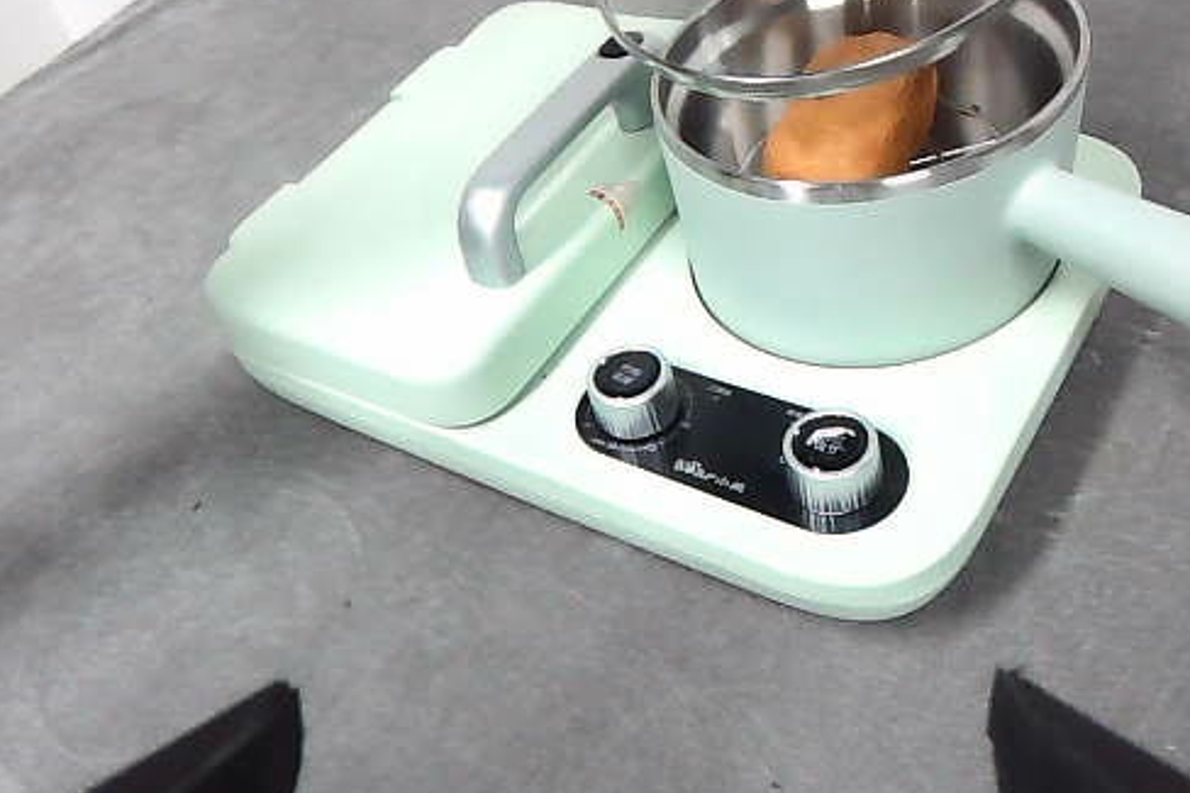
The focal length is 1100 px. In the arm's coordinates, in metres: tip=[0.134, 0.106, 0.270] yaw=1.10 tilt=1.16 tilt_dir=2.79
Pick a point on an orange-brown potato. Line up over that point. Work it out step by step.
Orange-brown potato: at (859, 135)
Where the gripper would land: below the picture
Offset right in the picture ≈ 0.048 m
Offset up in the picture ≈ 0.291 m
Picture right, in the arm's axes = (cos(yaw), sin(yaw)) = (cos(1.10), sin(1.10)) = (0.454, 0.891)
Picture up, in the arm's axes = (-sin(yaw), cos(yaw)) = (-0.891, 0.454)
Move = offset right · picture right + offset up · picture up = 0.048 · (0.454, 0.891) + 0.291 · (-0.891, 0.454) = (-0.237, 0.175) m
Target = tip + move = (0.134, 0.106) + (-0.237, 0.175) = (-0.103, 0.281) m
Distance to move = √((-0.237)² + 0.175²) = 0.295 m
Lined up before moving (within 0.02 m)? 0.295 ≥ 0.02, so no
